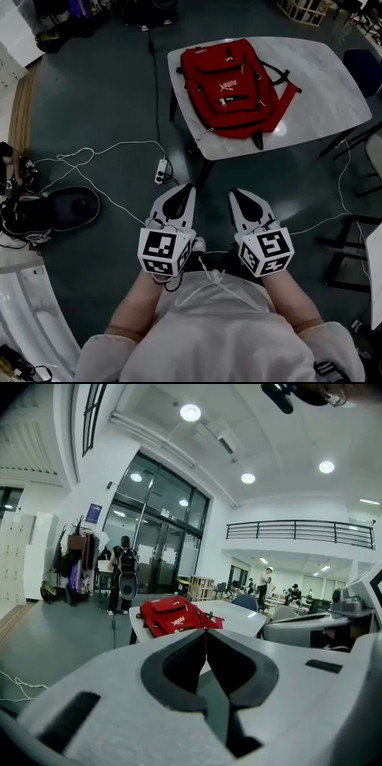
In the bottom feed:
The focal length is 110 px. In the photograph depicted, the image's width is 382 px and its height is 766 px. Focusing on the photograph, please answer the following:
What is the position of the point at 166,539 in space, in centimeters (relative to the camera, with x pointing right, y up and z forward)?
(-83.4, 119.7, 371.3)

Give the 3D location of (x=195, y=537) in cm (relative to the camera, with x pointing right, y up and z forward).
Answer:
(18.5, 154.2, 455.0)

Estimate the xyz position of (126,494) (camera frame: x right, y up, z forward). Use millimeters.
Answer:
(-1830, 2184, 2530)

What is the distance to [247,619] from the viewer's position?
84.7 centimetres

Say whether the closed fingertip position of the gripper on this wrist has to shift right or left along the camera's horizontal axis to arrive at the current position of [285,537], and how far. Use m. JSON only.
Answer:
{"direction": "right", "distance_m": 3.469}

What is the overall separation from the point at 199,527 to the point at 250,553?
2.65 meters

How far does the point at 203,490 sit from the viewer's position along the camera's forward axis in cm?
400.1

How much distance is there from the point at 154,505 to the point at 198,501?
2.04 metres

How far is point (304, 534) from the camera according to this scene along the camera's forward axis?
8.779 feet

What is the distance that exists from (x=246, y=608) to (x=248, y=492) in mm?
5249

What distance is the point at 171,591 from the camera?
421.7cm

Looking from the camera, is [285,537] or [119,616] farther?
[285,537]

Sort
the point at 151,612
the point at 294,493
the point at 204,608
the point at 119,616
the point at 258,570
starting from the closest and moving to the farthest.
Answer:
the point at 151,612 < the point at 204,608 < the point at 119,616 < the point at 294,493 < the point at 258,570

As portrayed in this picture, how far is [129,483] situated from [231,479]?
3702mm

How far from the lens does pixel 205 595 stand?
3260 mm

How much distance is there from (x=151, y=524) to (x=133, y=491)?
111.9 centimetres

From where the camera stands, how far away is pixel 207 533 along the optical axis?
442.8 cm

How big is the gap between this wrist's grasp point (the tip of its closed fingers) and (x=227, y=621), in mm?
769

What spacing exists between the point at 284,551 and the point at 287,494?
98.92 inches

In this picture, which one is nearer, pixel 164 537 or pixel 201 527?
pixel 164 537

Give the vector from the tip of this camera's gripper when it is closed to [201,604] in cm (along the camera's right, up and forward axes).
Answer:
(7.9, -24.9, 101.0)

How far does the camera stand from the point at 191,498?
3.97m

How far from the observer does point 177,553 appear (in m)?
4.09

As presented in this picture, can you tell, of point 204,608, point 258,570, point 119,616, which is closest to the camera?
point 204,608

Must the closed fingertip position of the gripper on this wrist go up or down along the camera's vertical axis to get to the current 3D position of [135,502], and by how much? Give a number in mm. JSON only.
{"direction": "up", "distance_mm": 2090}

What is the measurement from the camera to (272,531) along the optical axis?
3.64m

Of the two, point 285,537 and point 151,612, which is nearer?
point 151,612
